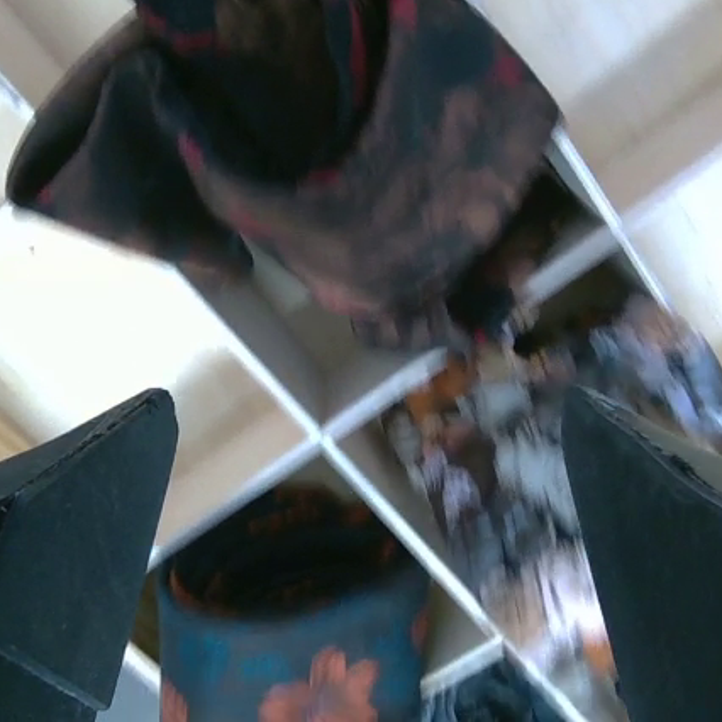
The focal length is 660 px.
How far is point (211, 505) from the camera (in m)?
0.228
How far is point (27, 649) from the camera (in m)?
0.086
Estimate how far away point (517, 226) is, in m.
0.208
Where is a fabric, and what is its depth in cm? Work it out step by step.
Position in the image: (294, 610)
Opposite edges: (160, 603), (426, 603)
Apparent size = 426 − 160 = 266 px
True size ≈ 9.5 cm
Distance = focal length × true size / apparent size = 660 × 9.5 / 266 = 23.6 cm
